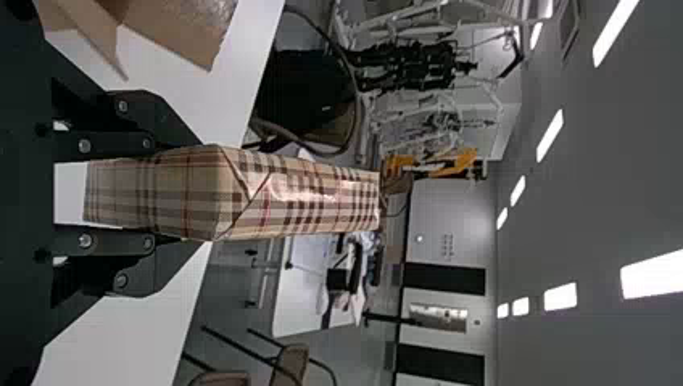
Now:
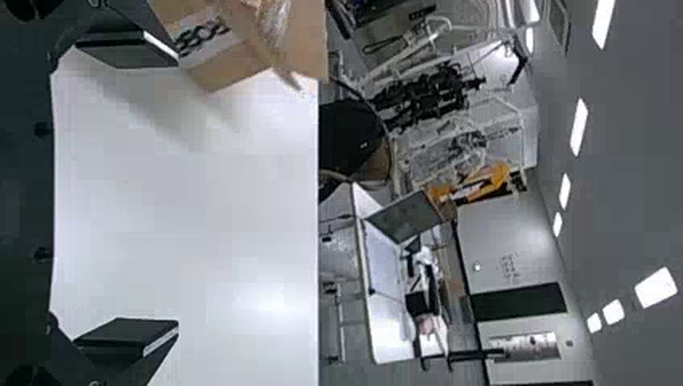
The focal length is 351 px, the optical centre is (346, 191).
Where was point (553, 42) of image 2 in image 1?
[556, 44]
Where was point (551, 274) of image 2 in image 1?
[482, 260]
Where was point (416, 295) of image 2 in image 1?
[338, 271]
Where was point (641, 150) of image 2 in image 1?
[594, 175]
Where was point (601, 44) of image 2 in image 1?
[598, 60]
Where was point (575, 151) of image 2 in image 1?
[539, 158]
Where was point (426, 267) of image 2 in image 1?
[355, 246]
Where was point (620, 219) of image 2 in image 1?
[555, 231]
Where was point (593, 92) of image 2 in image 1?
[576, 105]
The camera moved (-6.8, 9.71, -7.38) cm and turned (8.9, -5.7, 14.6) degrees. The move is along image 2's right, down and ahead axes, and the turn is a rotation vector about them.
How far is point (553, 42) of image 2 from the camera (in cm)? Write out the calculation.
In image 1: (556, 44)
Lens distortion: small
With the camera's turn undone = (556, 44) rotated by (-8.9, 5.7, -14.6) degrees = (553, 46)
Shift in y = 46 - 42 = 4 px, too small to triangulate
Depth ≈ 513.9 cm
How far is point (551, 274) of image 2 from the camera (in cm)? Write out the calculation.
In image 1: (482, 260)
Lens distortion: small
With the camera's turn undone = (482, 260) rotated by (-8.9, 5.7, -14.6) degrees = (551, 278)
Shift in y = 278 - 274 = 4 px, too small to triangulate
Depth ≈ 825.7 cm
